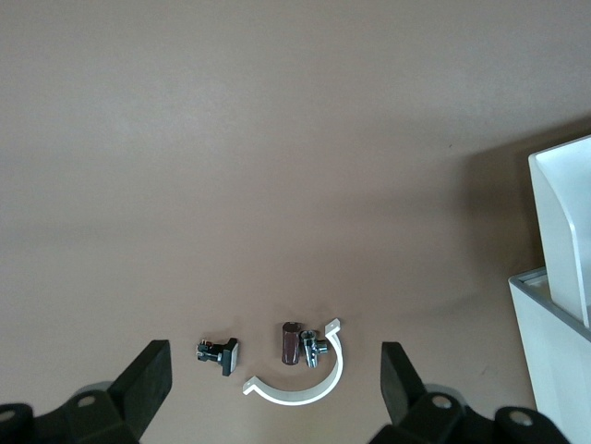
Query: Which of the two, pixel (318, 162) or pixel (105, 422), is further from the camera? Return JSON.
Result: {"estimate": "pixel (318, 162)"}
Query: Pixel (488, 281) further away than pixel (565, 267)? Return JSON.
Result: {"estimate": true}
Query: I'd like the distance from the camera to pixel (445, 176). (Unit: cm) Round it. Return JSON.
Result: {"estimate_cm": 51}
